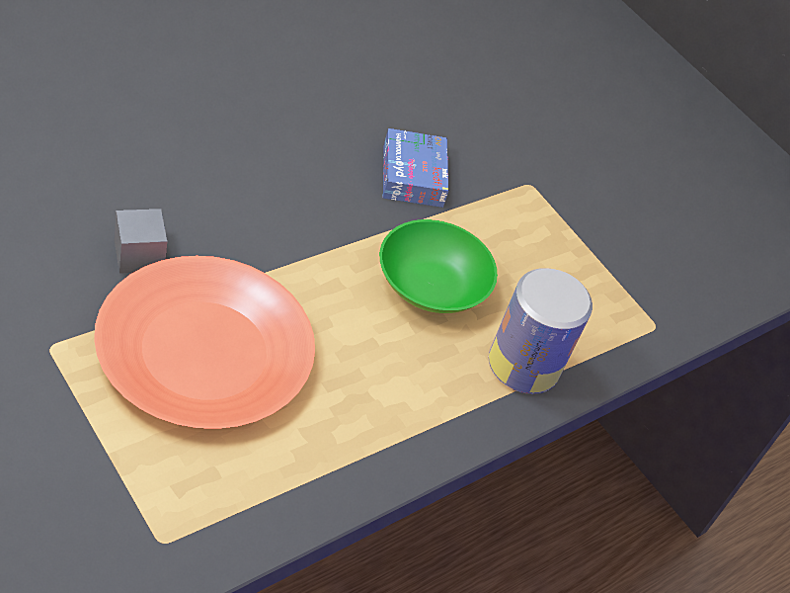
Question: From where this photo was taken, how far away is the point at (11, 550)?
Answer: around 1.04 m

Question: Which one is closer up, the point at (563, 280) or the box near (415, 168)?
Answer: the point at (563, 280)

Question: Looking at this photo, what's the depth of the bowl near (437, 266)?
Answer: around 1.33 m

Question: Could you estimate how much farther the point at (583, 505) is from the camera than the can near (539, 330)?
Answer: around 0.79 m

